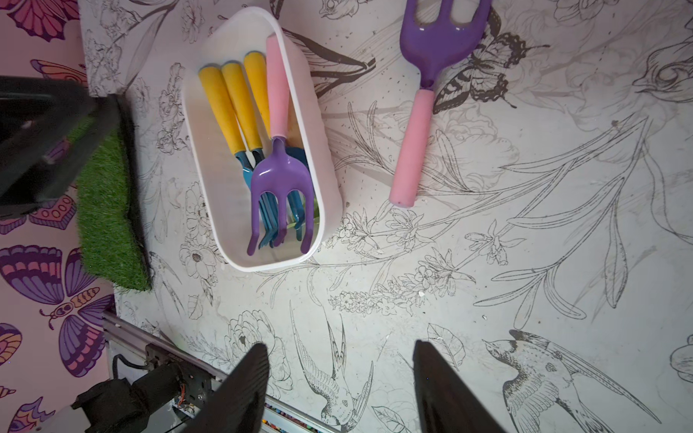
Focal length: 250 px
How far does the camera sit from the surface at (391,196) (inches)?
That's 9.9 inches.
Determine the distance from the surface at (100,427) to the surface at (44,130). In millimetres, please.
Just about 463 millimetres.
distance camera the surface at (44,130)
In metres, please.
The depth is 0.129 metres.
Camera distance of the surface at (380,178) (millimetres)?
Somewhere near 277 millimetres.
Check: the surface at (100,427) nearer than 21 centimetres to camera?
Nope.
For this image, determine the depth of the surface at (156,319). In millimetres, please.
Maybe 527 millimetres.
